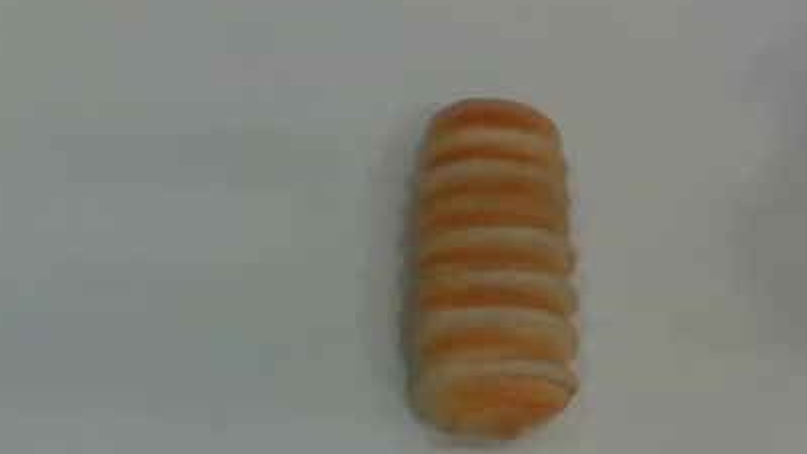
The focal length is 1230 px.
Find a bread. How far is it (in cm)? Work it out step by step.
Location: (488, 268)
Opposite edges: (410, 271), (573, 268)
Size in pixels = √((573 - 410)² + (271 - 268)²) = 163 px
Physical size ≈ 6.2 cm
Depth = focal length × physical size / size in pixels = 1230 × 6.2 / 163 = 46.8 cm
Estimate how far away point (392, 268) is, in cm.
51.2
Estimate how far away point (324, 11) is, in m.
0.57
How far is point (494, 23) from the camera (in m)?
0.57
